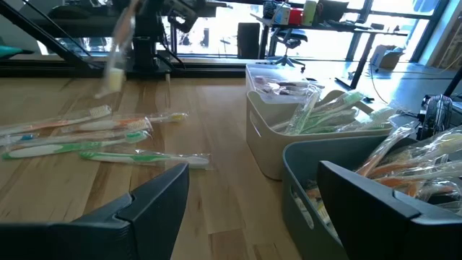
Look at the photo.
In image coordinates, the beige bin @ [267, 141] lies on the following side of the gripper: right.
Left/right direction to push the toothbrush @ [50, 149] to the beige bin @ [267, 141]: right.
